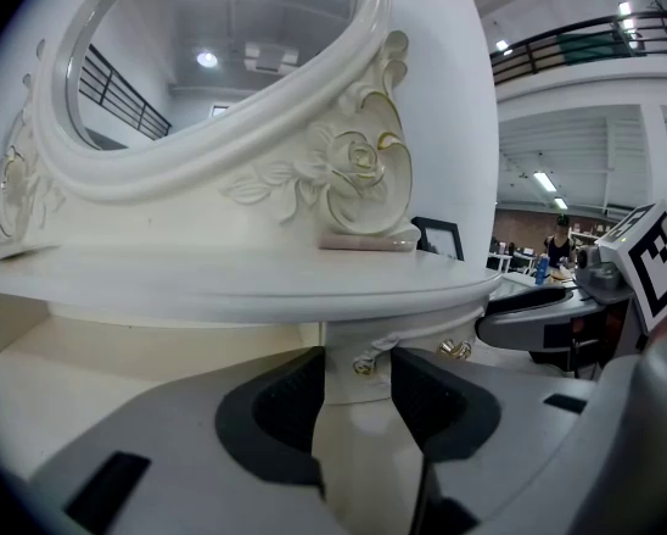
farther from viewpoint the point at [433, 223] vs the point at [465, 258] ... point at [465, 258]
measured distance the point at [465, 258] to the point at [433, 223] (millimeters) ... 143
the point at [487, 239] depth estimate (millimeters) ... 365
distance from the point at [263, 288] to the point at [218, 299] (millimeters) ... 20
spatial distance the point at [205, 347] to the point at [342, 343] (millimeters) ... 146
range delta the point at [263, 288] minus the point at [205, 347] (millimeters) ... -75
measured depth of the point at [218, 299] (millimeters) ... 71
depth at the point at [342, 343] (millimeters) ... 100
